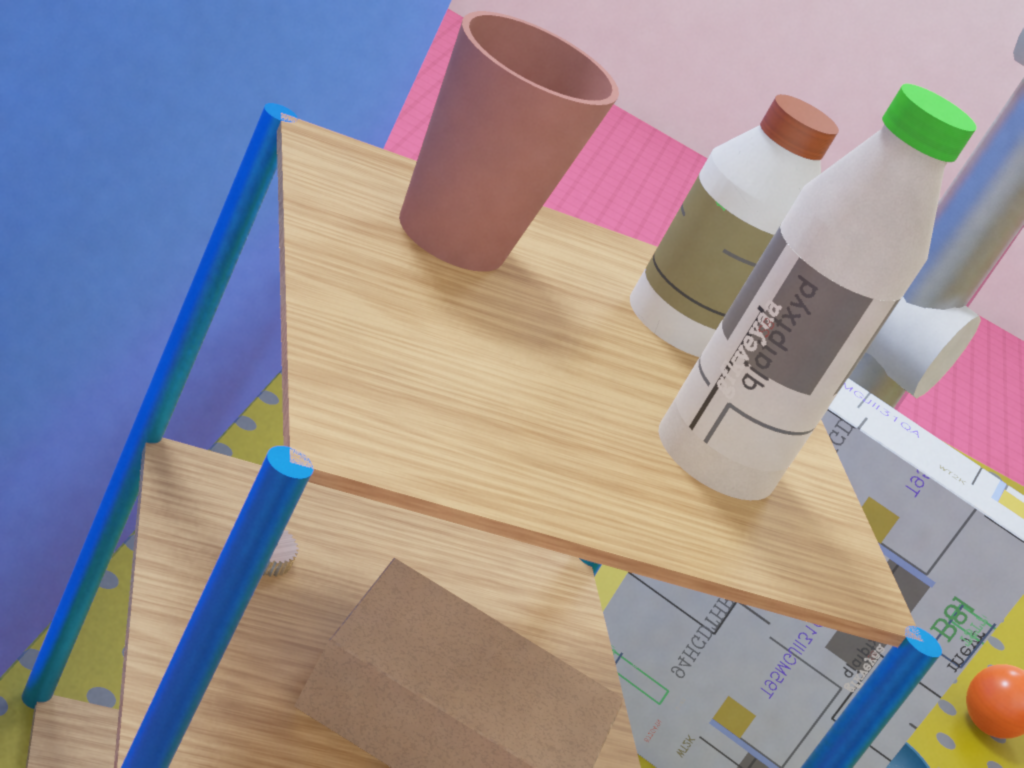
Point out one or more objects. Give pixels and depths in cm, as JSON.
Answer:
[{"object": "bottle", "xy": [729, 222], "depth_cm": 70.2}]

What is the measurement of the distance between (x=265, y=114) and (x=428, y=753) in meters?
0.28

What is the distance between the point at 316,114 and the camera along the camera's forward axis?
1.36m

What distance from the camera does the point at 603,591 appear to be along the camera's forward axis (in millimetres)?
1249

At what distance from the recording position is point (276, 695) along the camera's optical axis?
72.8 cm

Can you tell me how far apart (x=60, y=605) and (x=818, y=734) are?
0.47 meters

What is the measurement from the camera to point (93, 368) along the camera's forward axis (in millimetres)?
1126

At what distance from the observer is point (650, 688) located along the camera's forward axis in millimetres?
1095

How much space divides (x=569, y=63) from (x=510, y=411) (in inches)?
6.59

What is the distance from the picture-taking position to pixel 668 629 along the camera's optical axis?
3.531 feet

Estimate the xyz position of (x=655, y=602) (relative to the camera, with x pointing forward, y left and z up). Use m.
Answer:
(1.074, -0.091, -0.139)

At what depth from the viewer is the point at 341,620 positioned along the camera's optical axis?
78.7 centimetres

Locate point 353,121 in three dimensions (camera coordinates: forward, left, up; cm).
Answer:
(152.8, 14.3, 23.7)

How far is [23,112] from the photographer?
771mm

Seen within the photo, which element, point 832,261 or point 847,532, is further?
point 847,532

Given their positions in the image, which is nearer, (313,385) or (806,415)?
(313,385)

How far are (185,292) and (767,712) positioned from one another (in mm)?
527

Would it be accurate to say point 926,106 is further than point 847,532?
No
